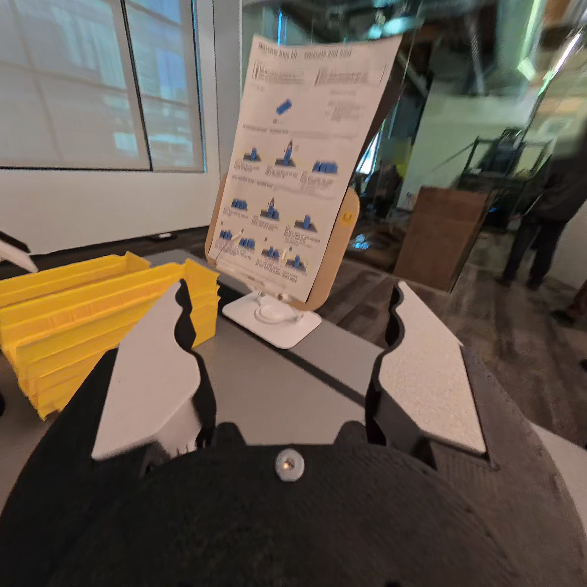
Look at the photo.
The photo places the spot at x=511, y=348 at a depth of 1.81 meters.
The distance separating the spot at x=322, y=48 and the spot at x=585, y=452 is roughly 0.82 meters.
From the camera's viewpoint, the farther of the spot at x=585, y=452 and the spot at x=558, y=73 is the spot at x=558, y=73.
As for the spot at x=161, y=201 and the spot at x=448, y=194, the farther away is the spot at x=161, y=201.
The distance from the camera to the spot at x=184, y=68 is 2.75 meters.
